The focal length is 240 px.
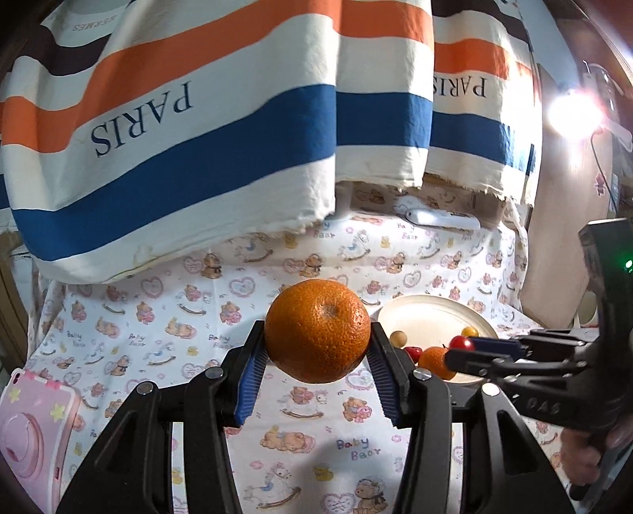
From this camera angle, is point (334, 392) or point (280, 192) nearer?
point (280, 192)

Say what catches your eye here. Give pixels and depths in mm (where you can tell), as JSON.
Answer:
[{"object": "orange", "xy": [317, 330], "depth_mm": 93}, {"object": "plate", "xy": [427, 312], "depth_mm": 366}, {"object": "pink case", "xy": [32, 431]}, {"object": "red tomato", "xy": [458, 342]}, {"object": "bear-print cloth", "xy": [166, 336], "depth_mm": 284}]

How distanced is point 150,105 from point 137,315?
27.8 centimetres

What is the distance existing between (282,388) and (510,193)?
0.430 meters

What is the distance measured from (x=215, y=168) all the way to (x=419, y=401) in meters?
0.227

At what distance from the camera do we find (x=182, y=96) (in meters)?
0.170

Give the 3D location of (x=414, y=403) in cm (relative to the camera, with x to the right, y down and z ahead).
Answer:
(3.2, 4.5, 6.4)

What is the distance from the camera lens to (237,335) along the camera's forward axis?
309mm

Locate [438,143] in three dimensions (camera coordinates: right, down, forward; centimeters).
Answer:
(20.7, -20.2, 33.5)

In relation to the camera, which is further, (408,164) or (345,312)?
(408,164)

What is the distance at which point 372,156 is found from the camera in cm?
24.9

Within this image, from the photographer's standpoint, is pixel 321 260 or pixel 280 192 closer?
pixel 280 192

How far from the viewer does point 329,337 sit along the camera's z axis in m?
0.092

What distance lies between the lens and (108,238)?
191 millimetres

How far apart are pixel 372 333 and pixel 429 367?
17.5 cm

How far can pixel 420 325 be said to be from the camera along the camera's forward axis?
1.106ft

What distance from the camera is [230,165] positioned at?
0.650ft

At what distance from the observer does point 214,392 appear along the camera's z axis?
0.064 metres
